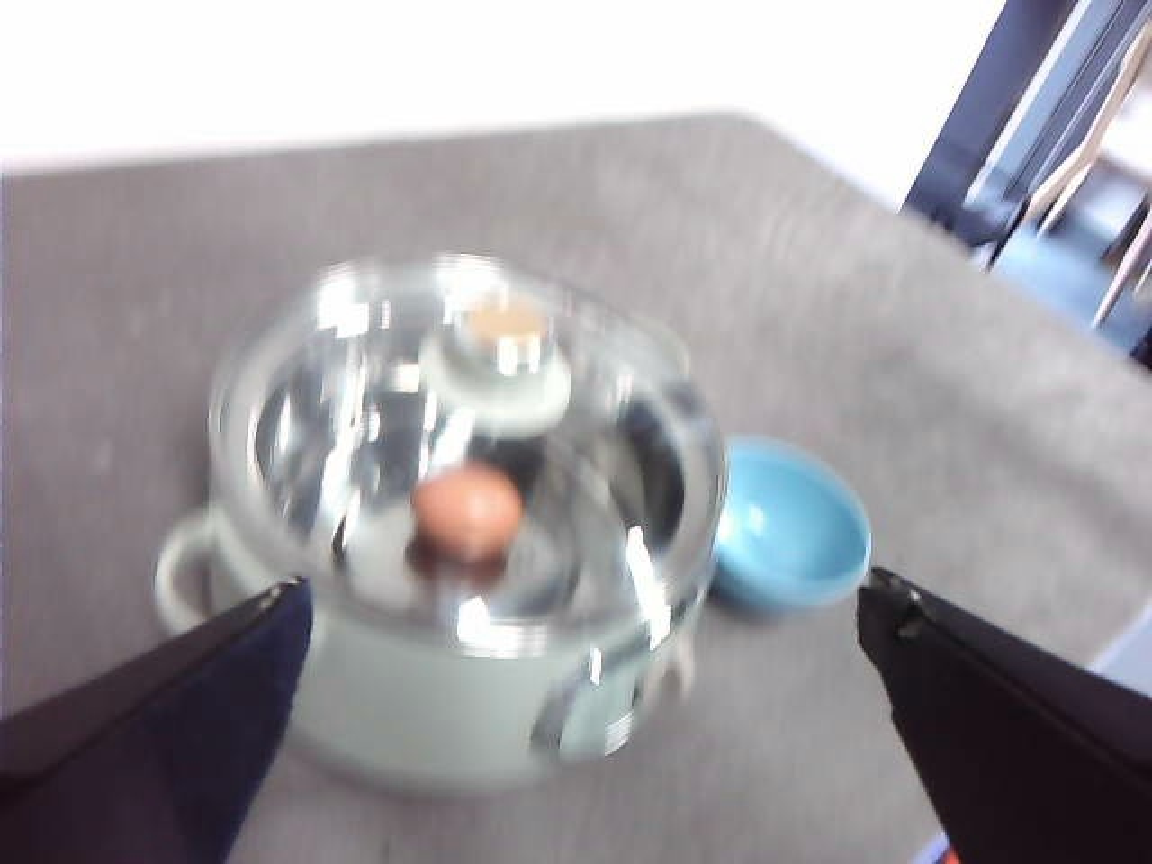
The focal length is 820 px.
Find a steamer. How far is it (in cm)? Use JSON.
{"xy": [452, 704], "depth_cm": 33.1}
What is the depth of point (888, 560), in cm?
58.5
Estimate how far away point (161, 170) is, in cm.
71.5
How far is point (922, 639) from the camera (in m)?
0.113
